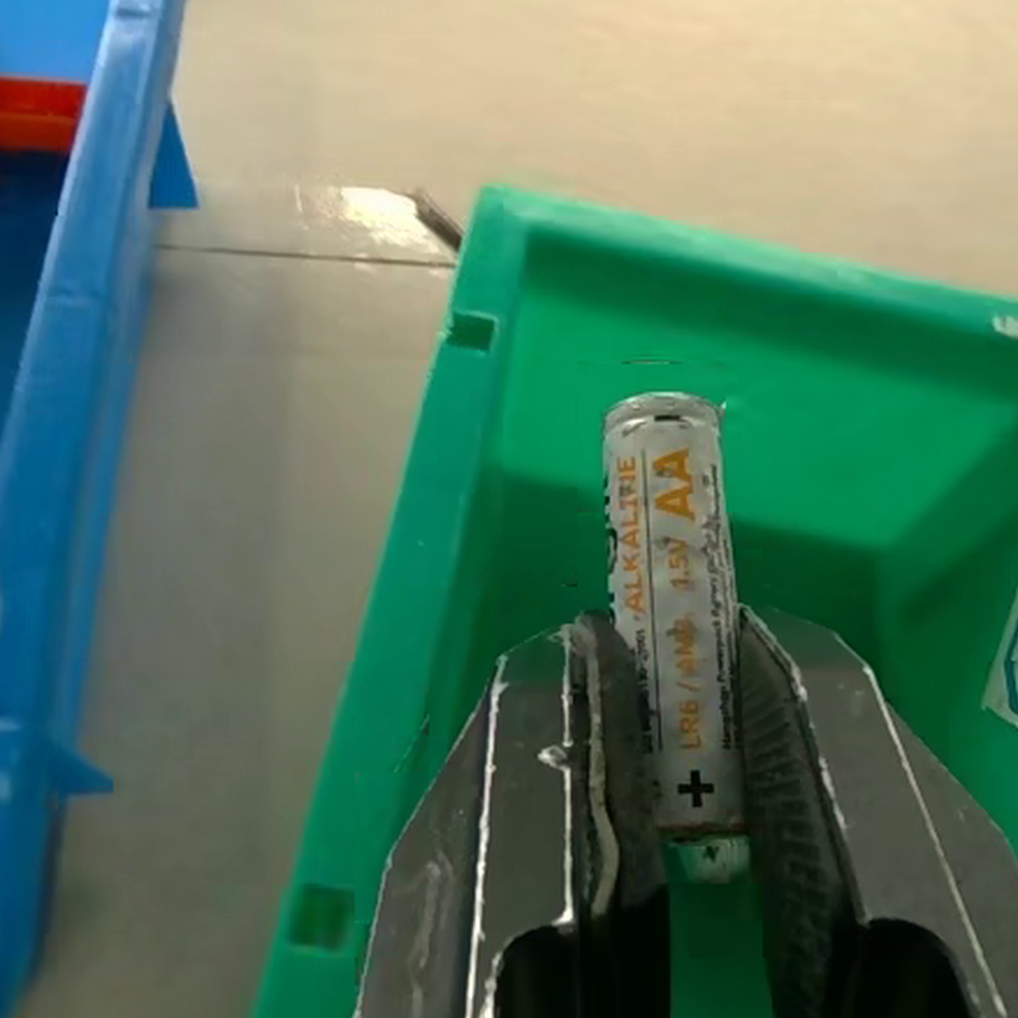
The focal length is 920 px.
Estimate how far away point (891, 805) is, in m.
0.063
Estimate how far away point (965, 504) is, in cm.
18.3
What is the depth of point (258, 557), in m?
0.204
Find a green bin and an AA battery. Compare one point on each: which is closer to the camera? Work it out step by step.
Green bin: at (856, 411), depth ≈ 17.5 cm
AA battery: at (662, 587), depth ≈ 9.4 cm
Compare the depths: 9.4 < 17.5
Answer: AA battery
